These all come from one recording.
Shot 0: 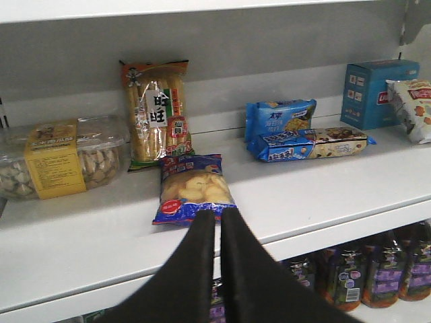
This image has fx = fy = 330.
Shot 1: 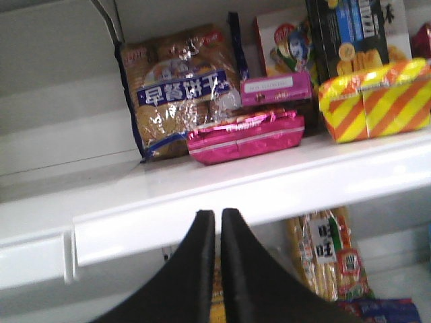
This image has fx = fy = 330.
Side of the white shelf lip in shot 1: right.
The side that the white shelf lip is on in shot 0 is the left.
